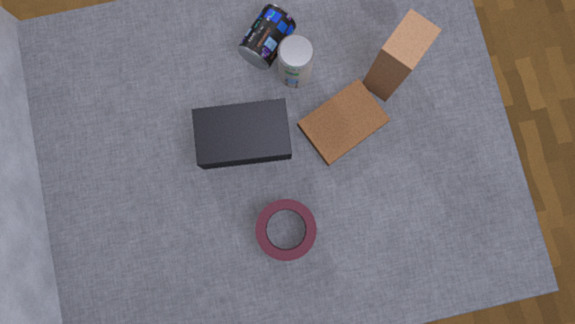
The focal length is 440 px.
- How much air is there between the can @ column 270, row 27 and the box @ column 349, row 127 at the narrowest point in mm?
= 120
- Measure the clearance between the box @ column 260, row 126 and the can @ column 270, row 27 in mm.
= 73
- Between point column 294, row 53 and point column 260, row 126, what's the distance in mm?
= 144
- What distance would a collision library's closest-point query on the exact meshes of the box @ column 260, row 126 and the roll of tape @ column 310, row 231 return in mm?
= 79
